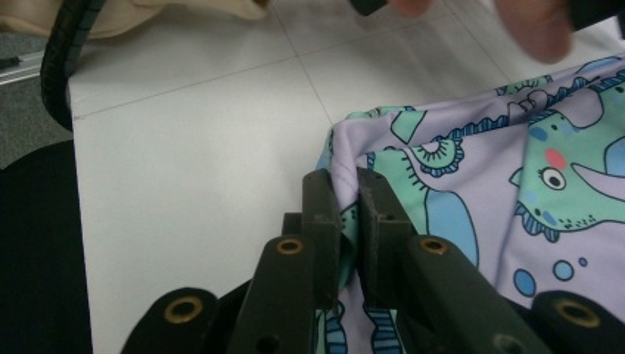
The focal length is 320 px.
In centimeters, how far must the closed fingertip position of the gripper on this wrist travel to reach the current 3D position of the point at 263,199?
3.3

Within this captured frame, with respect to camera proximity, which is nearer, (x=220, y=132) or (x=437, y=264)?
(x=437, y=264)

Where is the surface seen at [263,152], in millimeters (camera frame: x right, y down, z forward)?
(-21, -10, 137)

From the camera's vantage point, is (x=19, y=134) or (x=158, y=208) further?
(x=19, y=134)

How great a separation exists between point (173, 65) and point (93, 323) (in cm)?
11.5

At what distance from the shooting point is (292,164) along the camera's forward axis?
13.5cm

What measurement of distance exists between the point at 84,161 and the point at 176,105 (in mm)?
44

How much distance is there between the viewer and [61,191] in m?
0.204

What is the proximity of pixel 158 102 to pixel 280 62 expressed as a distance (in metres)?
0.061

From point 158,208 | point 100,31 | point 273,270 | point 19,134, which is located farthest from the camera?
point 19,134

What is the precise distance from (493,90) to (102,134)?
170 millimetres

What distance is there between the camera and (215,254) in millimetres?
118

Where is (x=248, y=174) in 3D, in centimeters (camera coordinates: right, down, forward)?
(-2.6, -0.1, 13.3)

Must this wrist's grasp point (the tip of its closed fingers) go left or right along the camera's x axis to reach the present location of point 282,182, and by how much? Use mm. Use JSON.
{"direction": "left", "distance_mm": 21}

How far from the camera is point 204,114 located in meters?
0.144

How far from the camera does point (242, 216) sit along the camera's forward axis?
0.125 m

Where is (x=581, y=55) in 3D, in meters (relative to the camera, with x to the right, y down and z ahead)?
(0.140, -0.063, 0.165)

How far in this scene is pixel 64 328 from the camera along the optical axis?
0.172 m

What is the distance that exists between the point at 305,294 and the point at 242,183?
0.082 m

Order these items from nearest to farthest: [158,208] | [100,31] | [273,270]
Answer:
1. [273,270]
2. [158,208]
3. [100,31]

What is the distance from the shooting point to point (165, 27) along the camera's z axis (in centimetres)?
16.6

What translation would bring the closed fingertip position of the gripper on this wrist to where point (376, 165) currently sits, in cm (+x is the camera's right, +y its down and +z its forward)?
(1.4, -1.0, 0.2)

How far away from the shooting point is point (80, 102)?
0.145 meters

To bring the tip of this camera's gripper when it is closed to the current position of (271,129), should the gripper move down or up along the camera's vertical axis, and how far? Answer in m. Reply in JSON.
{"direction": "up", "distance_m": 0.028}

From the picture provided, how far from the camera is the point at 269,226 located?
123 millimetres

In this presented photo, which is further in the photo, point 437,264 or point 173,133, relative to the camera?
point 173,133

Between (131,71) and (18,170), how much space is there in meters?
0.141
